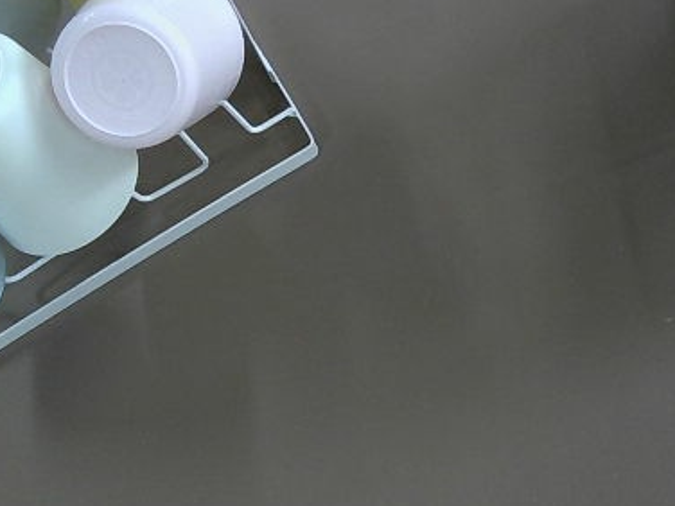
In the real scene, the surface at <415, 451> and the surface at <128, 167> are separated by 19.5 centimeters, point to point.
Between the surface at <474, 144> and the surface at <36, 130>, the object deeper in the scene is the surface at <474, 144>.
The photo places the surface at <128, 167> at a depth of 37.5 centimeters.
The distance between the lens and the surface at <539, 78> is 45.8 centimeters.
